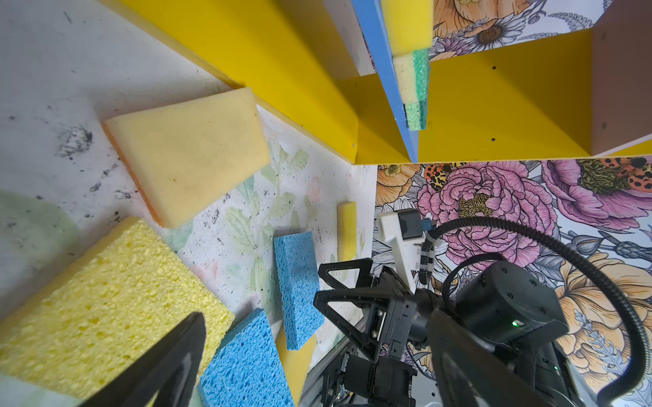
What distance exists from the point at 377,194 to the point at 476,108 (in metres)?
0.469

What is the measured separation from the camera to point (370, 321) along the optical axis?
231mm

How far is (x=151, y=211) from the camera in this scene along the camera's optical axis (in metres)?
0.155

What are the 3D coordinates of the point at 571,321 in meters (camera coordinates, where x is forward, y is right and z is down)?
(0.598, 0.661, 0.307)

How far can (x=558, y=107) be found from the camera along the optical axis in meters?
0.383

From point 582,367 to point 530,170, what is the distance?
48.8cm

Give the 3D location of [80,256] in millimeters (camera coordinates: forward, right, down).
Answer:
(127, -132, 32)

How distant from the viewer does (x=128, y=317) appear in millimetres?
135

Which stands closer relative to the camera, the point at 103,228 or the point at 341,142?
the point at 103,228

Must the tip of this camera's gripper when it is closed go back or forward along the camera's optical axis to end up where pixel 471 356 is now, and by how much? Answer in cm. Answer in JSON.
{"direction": "back", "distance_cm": 2.1}

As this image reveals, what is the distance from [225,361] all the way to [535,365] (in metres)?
0.304

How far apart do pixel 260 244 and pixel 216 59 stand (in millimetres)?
174

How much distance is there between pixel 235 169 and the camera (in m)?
0.199

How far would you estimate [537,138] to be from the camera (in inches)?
15.47

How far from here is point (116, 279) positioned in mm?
129

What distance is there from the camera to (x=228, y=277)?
22.2 cm

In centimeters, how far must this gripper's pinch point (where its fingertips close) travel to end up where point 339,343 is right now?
48.3

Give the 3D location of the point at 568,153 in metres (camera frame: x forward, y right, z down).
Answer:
(0.374, 0.411, -0.065)

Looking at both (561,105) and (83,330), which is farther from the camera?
(561,105)

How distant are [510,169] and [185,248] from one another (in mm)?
883

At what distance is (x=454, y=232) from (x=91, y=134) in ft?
2.791

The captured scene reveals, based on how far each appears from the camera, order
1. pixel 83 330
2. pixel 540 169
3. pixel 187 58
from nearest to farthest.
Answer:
1. pixel 83 330
2. pixel 187 58
3. pixel 540 169

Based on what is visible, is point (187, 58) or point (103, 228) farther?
point (187, 58)

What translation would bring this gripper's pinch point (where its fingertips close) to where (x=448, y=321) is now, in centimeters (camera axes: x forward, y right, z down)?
(-0.8, 5.0, -0.7)

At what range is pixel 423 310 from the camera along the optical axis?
0.841 ft

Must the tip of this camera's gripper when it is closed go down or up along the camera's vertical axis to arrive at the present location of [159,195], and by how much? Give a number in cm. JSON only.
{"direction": "up", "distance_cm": 5.1}

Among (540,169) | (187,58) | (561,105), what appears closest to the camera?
(187,58)
